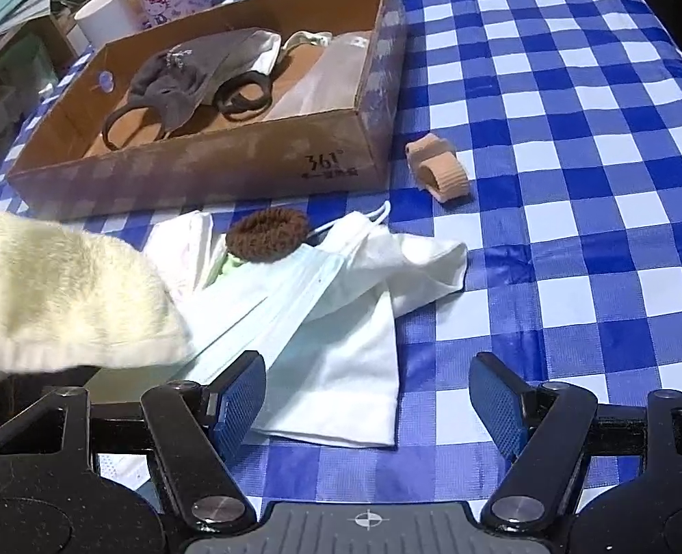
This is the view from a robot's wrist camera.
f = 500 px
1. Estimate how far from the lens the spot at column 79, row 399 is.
Around 8.5 cm
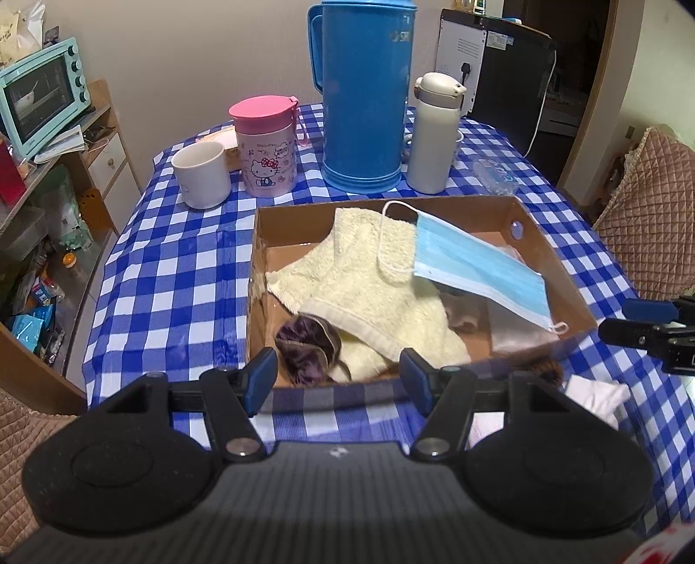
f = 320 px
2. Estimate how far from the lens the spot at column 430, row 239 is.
Around 30.4 cm
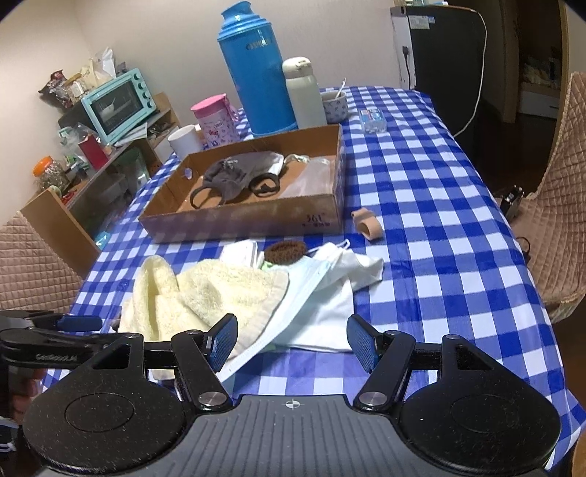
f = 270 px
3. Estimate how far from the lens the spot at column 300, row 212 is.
Around 34.6 cm
